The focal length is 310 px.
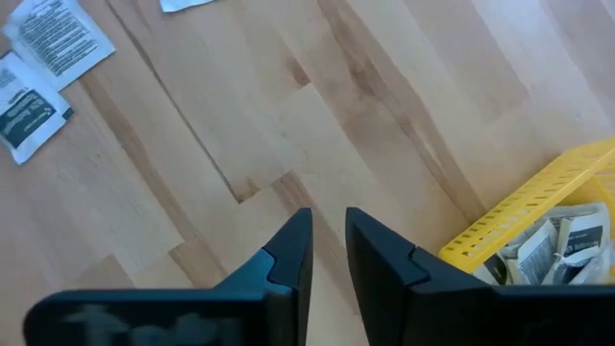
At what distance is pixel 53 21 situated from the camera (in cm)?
20.2

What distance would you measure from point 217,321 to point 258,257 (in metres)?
0.037

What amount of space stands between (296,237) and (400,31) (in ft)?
0.641

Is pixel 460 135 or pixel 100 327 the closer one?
pixel 100 327

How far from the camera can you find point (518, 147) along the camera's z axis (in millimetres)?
226

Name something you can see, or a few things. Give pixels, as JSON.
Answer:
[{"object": "yellow bin", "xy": [538, 221]}]

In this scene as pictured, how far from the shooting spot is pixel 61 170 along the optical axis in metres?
0.203

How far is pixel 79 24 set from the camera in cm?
20.3

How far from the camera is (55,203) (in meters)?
0.203

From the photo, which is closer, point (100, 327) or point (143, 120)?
point (100, 327)

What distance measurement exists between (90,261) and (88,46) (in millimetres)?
142

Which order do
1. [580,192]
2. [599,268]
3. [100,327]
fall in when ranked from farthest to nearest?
[580,192]
[599,268]
[100,327]

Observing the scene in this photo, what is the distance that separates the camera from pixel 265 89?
0.214 metres

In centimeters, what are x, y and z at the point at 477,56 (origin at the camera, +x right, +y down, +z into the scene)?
(12.4, -8.3, 22.5)

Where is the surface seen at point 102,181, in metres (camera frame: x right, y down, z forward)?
(-0.135, 0.007, 0.205)

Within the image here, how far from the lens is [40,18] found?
0.201 metres

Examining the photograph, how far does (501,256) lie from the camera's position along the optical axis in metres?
0.197

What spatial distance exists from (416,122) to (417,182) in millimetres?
42
